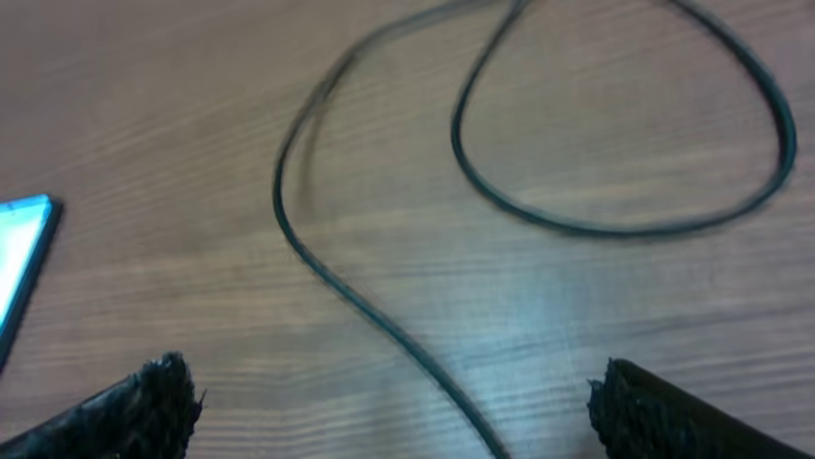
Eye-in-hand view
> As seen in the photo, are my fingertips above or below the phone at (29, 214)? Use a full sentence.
In the photo, the fingertips are below the phone at (29, 214).
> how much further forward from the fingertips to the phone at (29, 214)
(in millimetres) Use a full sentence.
Looking down the gripper's axis, the fingertips are behind the phone at (29, 214) by 181 millimetres.
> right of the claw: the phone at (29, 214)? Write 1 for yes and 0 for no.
0
